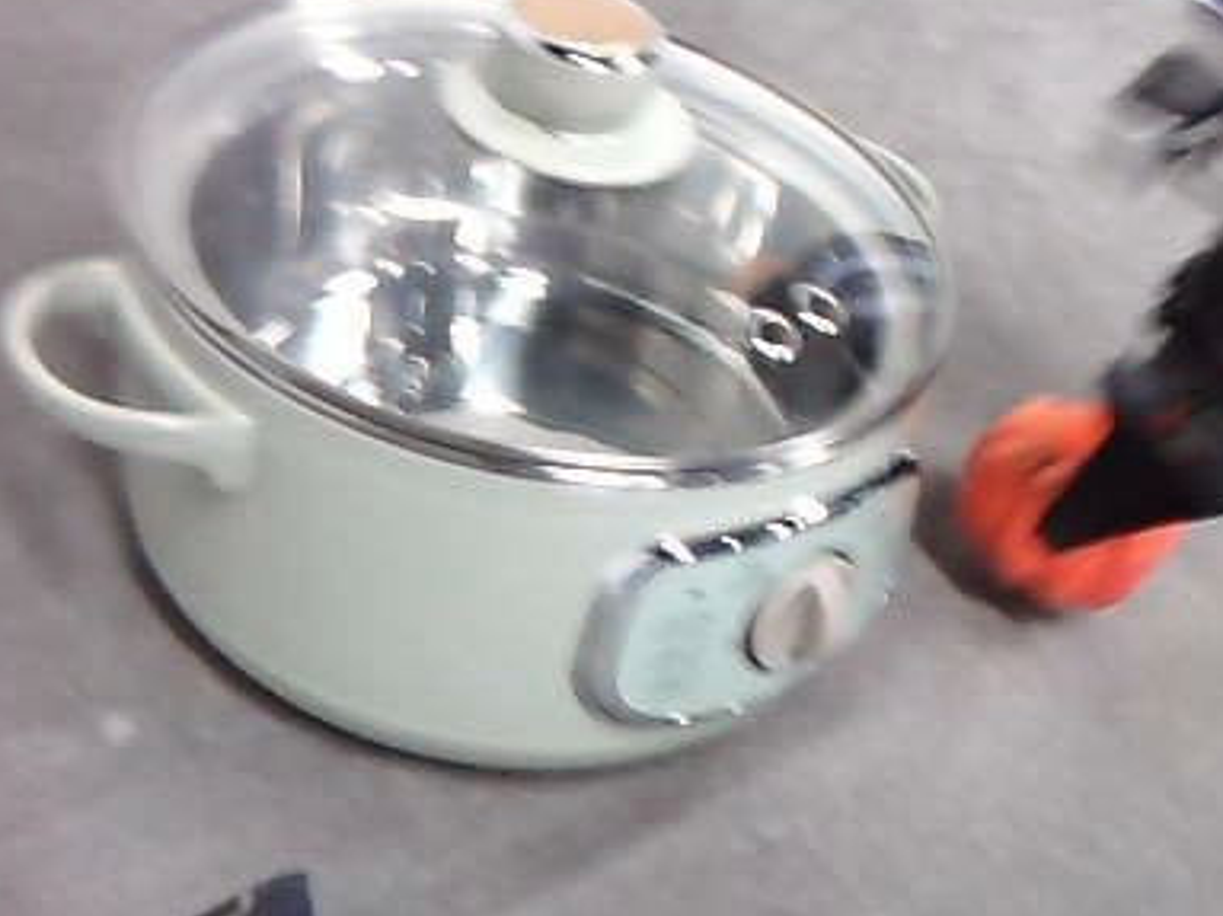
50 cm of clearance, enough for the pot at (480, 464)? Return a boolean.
true
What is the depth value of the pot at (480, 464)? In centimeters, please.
35 cm
